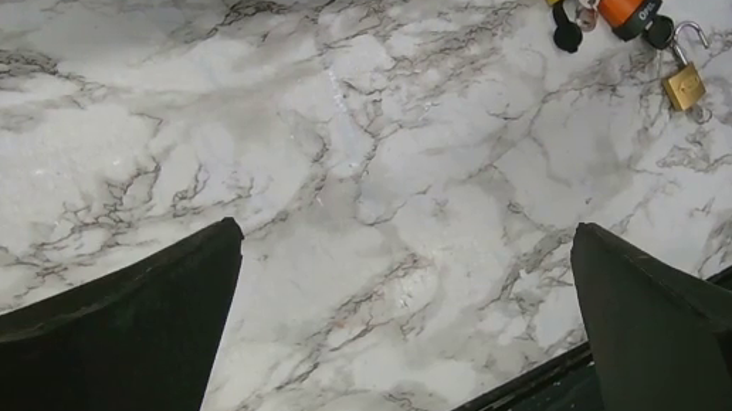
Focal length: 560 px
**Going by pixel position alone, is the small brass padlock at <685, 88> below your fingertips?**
No.

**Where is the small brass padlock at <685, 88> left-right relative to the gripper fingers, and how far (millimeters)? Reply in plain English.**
To line the gripper up with the small brass padlock at <685, 88>, it needs to move 231 millimeters to the right.

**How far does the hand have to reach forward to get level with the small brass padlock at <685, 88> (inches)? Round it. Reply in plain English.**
For the fingertips to be even with the small brass padlock at <685, 88>, the arm must advance 11 inches.

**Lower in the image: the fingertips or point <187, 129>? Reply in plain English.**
The fingertips are lower in the image.

